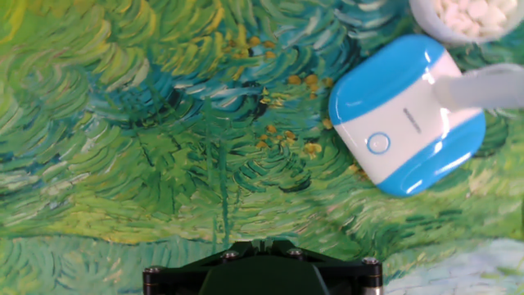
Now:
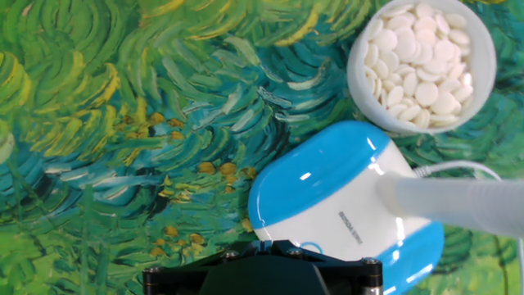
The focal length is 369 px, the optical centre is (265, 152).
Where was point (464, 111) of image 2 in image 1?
[509, 23]
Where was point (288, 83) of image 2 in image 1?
[359, 5]
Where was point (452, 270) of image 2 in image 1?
[490, 154]
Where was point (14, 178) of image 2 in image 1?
[152, 92]
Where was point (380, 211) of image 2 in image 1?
[435, 107]
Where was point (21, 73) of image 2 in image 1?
[148, 8]
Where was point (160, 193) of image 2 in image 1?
[261, 101]
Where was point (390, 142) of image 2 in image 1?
[444, 52]
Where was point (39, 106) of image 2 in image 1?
[164, 35]
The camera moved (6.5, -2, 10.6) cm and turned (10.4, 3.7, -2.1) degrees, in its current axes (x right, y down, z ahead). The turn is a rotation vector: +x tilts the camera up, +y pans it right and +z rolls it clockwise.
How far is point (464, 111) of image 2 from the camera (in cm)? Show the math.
In image 1: (509, 23)
Lens distortion: small
Without the rotation = (509, 23) rotated by (-10.4, -3.7, 2.1) degrees = (470, 106)
Disparity in x = 470 - 464 = 6 px, too small to triangulate
Depth by eye: about 34.4 cm
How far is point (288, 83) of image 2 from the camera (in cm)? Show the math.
In image 1: (359, 5)
Lens distortion: small
Without the rotation = (359, 5) rotated by (-10.4, -3.7, 2.1) degrees = (334, 82)
Disparity in x = 334 - 288 = 46 px
Pixels from centre = 334 - 265 = 69 px
Depth = (focal length * move right - pixels from centre * move ahead) / disparity = (369 * 6.5 - 69 * 10.6) / 46 = (2398.5 - 731.4) / 46 = 1667.1 / 46 = 36.2 cm
